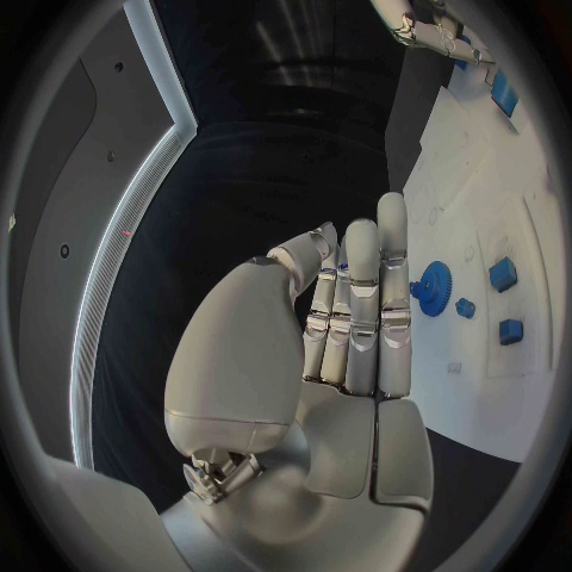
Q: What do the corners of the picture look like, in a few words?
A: Dark, with heavy vignetting
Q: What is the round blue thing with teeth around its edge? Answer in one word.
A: Gear
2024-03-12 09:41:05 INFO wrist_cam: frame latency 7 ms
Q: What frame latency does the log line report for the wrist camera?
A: The log line reports a frame latency of 7 ms.
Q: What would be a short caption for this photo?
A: Robot hand beside a white table
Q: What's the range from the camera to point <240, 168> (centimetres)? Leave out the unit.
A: 97.4
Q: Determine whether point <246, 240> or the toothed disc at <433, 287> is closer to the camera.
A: toothed disc at <433, 287>
